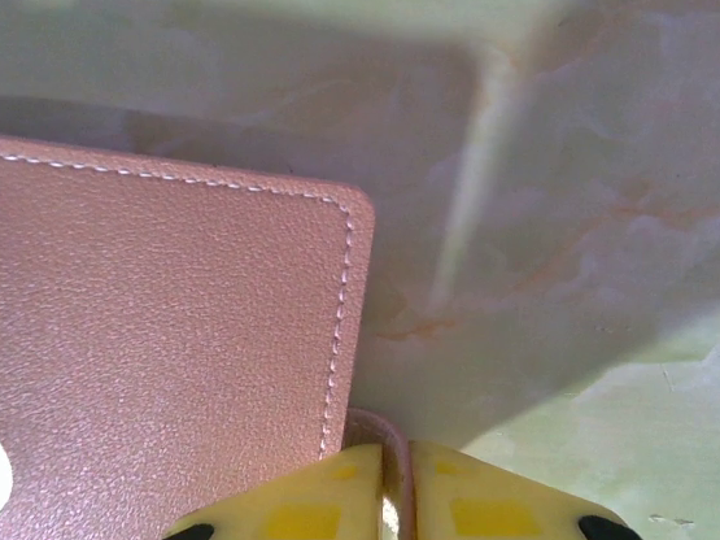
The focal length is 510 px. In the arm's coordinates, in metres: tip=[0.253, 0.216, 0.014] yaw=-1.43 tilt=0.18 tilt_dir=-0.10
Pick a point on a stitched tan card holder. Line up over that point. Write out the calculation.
Stitched tan card holder: pixel (165, 306)
Where the gripper would land: (395, 467)
Offset right in the image ≈ -0.037 m
Offset up in the image ≈ 0.033 m
Image right, in the arm's axes = (cos(yaw), sin(yaw)) = (cos(-1.43), sin(-1.43)) = (0.140, -0.990)
Image up, in the arm's axes = (-sin(yaw), cos(yaw)) = (0.990, 0.140)
Move = offset right × image right + offset up × image up = -0.037 × (0.140, -0.990) + 0.033 × (0.990, 0.140) = (0.027, 0.041) m
New position = tip + move = (0.253, 0.216) + (0.027, 0.041) = (0.280, 0.257) m
Distance to move = √(0.027² + 0.041²) = 0.049 m
Lined up before the move (within 0.02 m)? 0.049 ≥ 0.02, so no
